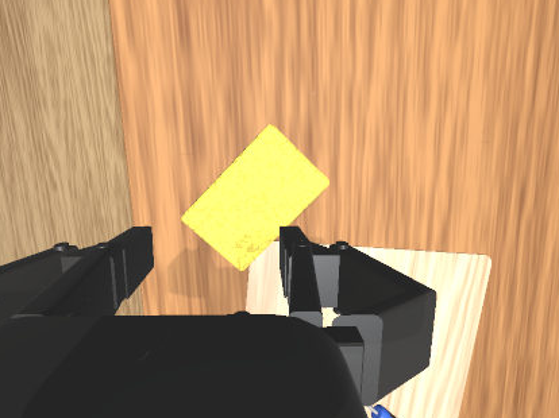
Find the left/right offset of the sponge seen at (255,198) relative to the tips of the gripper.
right by 1.8 centimetres
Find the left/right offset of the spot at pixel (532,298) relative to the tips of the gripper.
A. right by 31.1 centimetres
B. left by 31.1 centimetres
A
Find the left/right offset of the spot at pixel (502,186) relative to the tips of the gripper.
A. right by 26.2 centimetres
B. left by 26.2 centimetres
A
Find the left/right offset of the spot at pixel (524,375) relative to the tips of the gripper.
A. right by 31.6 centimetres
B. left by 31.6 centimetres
A
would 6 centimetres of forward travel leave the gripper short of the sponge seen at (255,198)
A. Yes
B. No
A
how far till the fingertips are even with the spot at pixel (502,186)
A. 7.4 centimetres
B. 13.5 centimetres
B
